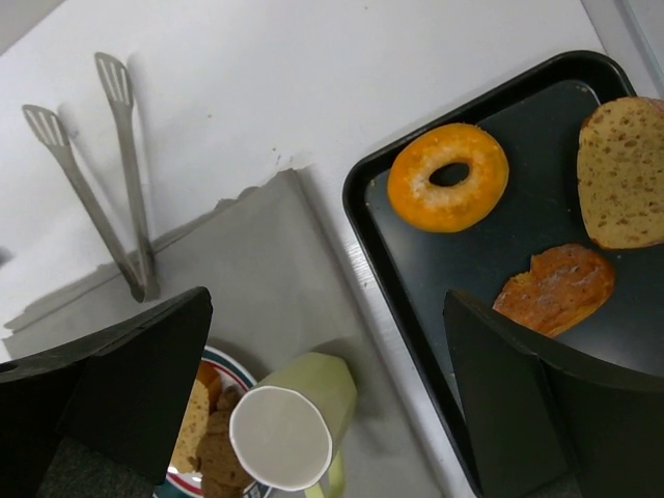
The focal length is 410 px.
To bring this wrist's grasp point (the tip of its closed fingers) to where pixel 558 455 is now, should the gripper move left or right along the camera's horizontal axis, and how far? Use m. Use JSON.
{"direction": "right", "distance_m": 0.041}

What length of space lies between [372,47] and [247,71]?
0.13 meters

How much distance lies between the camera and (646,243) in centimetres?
29.4

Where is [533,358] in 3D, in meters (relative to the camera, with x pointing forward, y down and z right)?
(0.081, 0.022, 0.038)

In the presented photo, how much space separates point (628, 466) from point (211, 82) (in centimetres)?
46.3

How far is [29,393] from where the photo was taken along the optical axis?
0.225 ft

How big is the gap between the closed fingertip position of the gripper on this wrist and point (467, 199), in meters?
0.21

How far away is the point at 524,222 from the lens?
34.8cm

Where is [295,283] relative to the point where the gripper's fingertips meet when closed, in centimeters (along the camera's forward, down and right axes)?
(25.3, 1.8, -3.9)

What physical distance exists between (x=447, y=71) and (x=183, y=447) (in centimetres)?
46.0

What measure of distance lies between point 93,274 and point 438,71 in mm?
454

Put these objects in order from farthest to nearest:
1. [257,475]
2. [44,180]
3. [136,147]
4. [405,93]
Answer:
[44,180]
[136,147]
[405,93]
[257,475]

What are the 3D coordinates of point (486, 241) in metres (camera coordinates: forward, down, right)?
(0.359, -0.004, 0.128)

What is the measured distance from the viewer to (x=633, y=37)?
0.33 m

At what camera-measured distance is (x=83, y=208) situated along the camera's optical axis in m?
0.50

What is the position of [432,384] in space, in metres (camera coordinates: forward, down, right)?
(0.367, 0.125, 0.082)

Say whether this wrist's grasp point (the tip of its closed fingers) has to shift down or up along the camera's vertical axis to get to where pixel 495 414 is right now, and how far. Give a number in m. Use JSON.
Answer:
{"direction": "down", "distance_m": 0.021}

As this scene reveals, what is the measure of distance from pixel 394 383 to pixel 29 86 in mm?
570

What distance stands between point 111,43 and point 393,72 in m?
0.34

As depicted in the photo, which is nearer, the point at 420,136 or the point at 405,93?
the point at 420,136

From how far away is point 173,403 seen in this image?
0.398ft

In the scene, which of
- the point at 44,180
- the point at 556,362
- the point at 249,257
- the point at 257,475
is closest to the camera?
the point at 556,362

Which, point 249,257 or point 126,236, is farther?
point 126,236

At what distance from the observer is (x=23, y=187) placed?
52.6 centimetres

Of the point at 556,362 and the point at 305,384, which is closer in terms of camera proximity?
the point at 556,362

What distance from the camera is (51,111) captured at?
503 mm

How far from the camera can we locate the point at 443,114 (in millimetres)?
344
